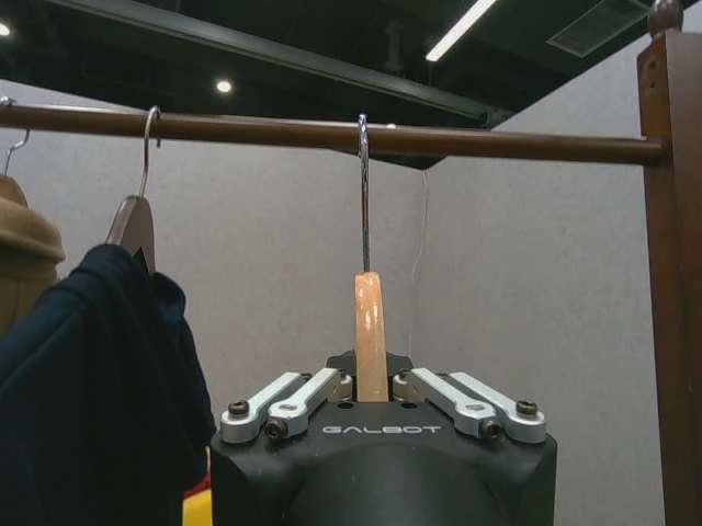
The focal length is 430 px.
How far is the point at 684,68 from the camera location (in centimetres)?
37.5

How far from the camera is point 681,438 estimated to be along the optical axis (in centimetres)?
33.6

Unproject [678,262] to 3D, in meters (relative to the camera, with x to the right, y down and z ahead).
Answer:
(0.270, -0.003, 0.348)

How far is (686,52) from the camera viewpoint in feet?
1.237

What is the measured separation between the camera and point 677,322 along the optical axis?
34.5 cm

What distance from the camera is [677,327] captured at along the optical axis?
34.5 centimetres

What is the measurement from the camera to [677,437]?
1.116 feet

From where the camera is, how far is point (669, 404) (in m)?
0.348

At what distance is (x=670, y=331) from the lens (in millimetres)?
351

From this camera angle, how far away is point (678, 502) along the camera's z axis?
0.338 m
